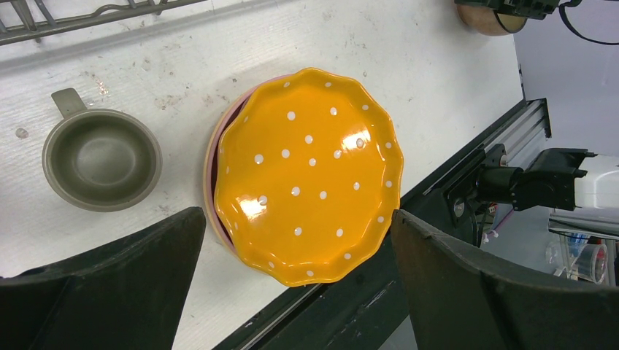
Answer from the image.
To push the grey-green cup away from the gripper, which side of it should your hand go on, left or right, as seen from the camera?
right

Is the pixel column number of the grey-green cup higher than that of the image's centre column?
no

